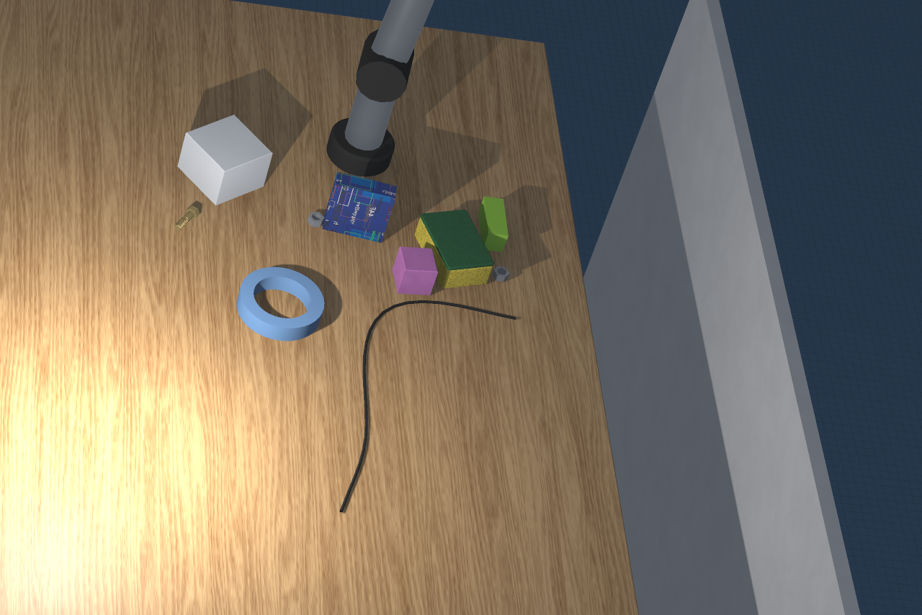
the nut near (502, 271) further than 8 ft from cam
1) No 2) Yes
2

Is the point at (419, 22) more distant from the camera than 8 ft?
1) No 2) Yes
2

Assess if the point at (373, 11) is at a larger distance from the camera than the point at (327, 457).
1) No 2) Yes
2

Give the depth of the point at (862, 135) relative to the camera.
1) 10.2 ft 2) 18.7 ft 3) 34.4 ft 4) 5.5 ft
2

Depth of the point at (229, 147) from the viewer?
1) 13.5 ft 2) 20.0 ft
1

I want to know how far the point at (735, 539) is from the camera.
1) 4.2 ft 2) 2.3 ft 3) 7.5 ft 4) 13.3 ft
4

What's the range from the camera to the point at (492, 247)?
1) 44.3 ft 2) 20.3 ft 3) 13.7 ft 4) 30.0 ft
3

